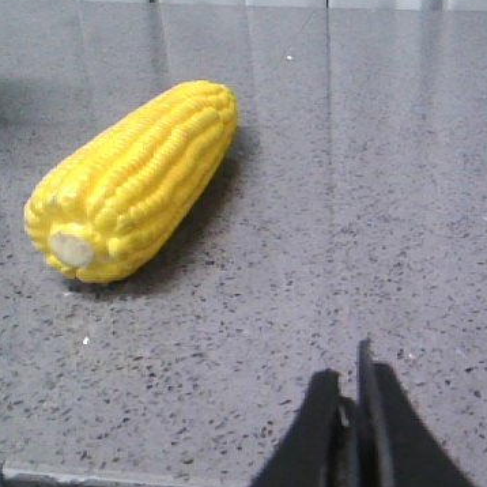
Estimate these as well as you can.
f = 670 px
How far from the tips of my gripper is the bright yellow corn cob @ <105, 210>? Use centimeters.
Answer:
16.5
